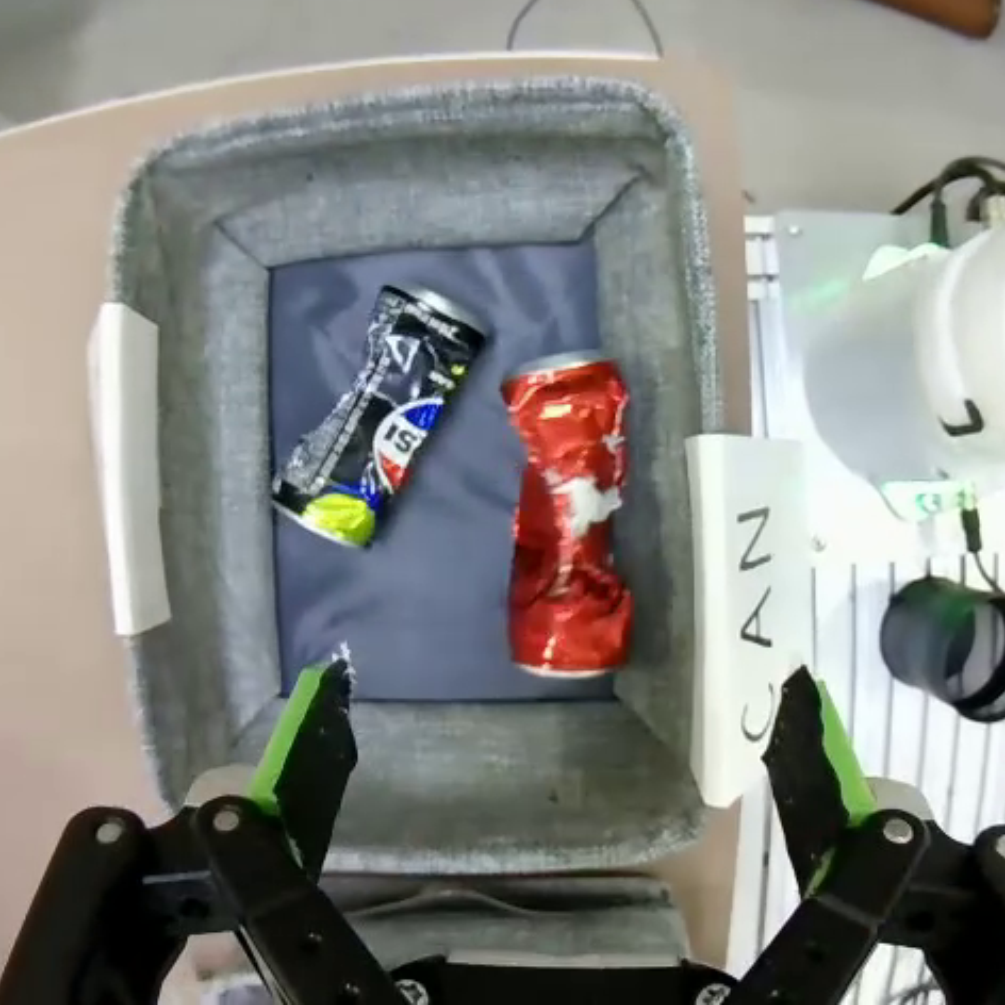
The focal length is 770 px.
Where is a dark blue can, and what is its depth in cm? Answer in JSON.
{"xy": [369, 414], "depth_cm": 32.2}
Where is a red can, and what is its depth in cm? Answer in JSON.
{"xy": [567, 516], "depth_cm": 30.9}
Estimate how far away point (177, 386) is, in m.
0.317
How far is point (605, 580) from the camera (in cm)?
31.5
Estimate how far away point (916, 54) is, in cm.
121.4
